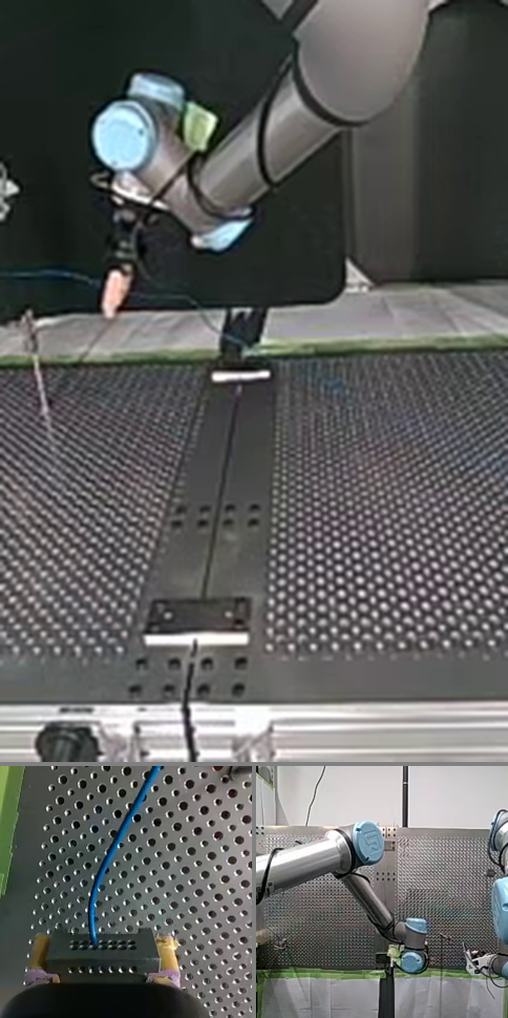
In this image, the depth of the dark connector block located at [102, 954] is roughly 111 mm.
Measured from the camera, pixel [131, 969] is 111 mm away.
Along the optical axis, pixel [5, 948] is offset behind pixel [17, 784] by 63 mm.
The vector from the dark connector block located at [102, 954] to pixel [216, 991] has a length of 297 mm.
How much farther pixel [229, 994] is than pixel [40, 804] from the camera: 53 mm.
The estimated depth of pixel [216, 991] from the camera is 371 mm.
The camera is separated from pixel [57, 999] by 77 mm.
The distance of pixel [57, 999] from pixel [5, 948] is about 334 mm.
